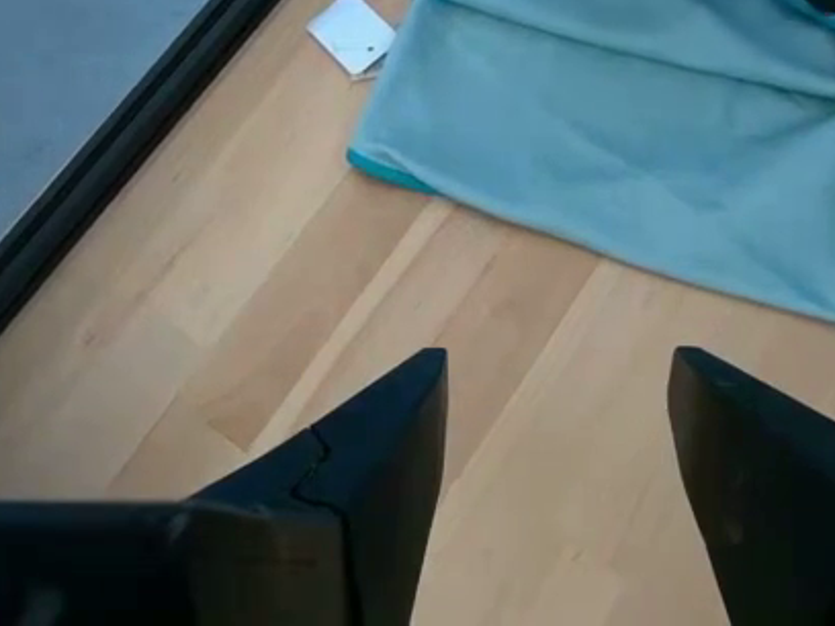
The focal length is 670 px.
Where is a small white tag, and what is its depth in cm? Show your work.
Location: (348, 29)
Opposite edges: (331, 55), (373, 13)
Span in the image = sqrt((373 - 331)**2 + (55 - 13)**2) = 59 px
Actual span ~ 3.5 cm
Distance = focal length * actual span / span in the image = 670 * 3.5 / 59 = 39.7 cm
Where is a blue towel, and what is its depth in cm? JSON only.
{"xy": [694, 125], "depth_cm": 35.8}
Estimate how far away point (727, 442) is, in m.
0.085
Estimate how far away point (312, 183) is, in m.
0.358
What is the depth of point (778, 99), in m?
0.361
